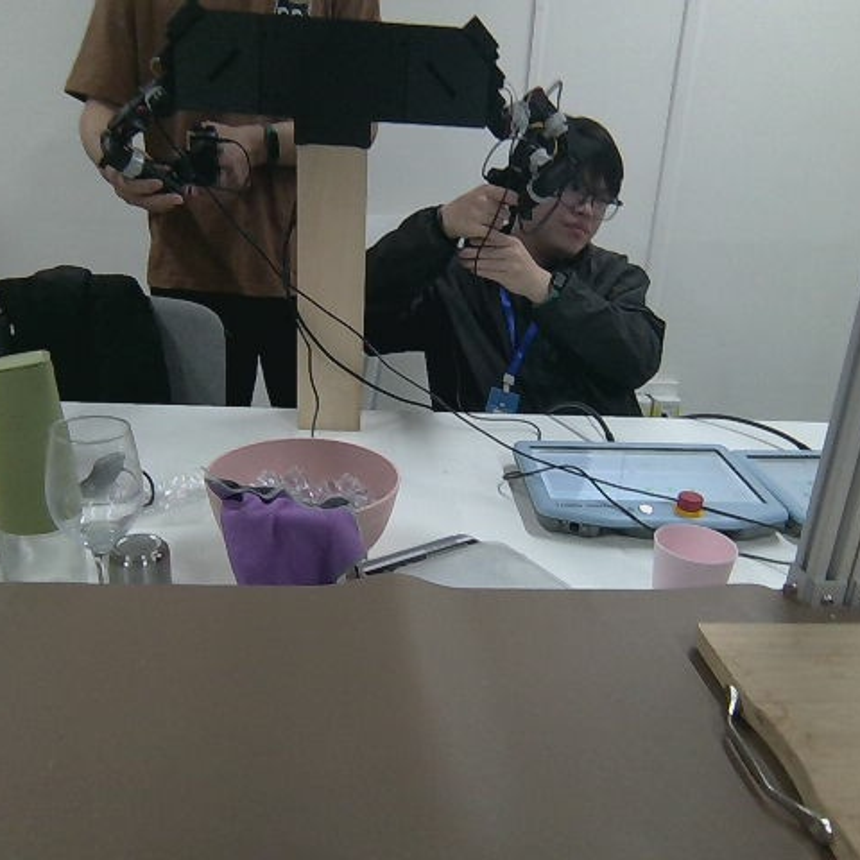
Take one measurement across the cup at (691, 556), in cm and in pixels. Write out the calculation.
Actual size: about 7.8 cm
Endpoints: (654, 556), (737, 556)
Size in pixels = 737 - 654 = 83 px
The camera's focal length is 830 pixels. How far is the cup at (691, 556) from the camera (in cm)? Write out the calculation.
Depth = focal length * actual size / size in pixels = 830 * 7.8 / 83 = 78.0 cm
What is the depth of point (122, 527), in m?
0.683
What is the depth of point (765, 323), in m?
2.658
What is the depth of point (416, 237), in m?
1.281
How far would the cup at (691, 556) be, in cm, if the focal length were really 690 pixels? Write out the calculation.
Depth = focal length * actual size / size in pixels = 690 * 7.8 / 83 = 64.8 cm
